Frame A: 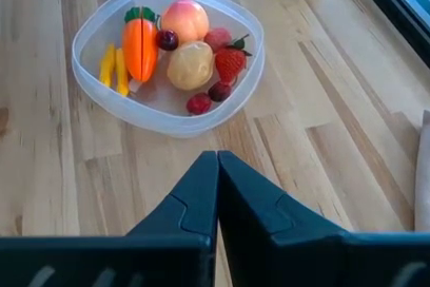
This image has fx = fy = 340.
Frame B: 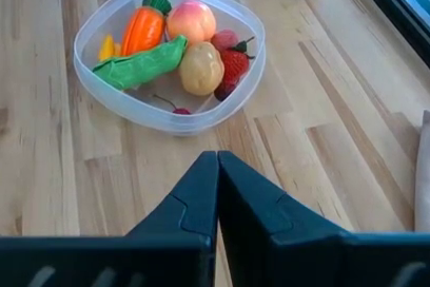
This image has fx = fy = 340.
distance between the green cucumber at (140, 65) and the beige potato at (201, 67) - 60 millimeters
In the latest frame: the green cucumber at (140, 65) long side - 87 millimeters
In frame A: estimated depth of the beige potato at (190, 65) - 337 millimeters
